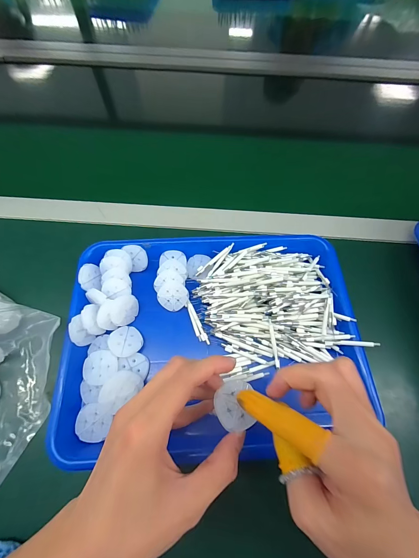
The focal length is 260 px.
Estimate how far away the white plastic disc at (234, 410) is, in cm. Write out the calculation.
Edge pixels: (234, 379), (234, 432)
Real size: about 4.2 cm
Size in the image = 432 - 379 = 53 px
Depth = focal length * real size / size in the image = 260 * 4.2 / 53 = 20.6 cm
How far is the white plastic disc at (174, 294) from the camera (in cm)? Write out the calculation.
Edge pixels: (156, 296), (188, 296)
Real size: about 4.0 cm
Size in the image = 188 - 156 = 32 px
Depth = focal length * real size / size in the image = 260 * 4.0 / 32 = 32.5 cm
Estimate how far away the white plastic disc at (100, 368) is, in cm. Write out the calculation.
Edge pixels: (100, 349), (100, 385)
Real size: about 3.9 cm
Size in the image = 385 - 349 = 36 px
Depth = focal length * real size / size in the image = 260 * 3.9 / 36 = 28.2 cm
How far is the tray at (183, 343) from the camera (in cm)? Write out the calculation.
Edge pixels: (50, 408), (382, 408)
Real size: about 38.1 cm
Size in the image = 382 - 50 = 332 px
Depth = focal length * real size / size in the image = 260 * 38.1 / 332 = 29.8 cm
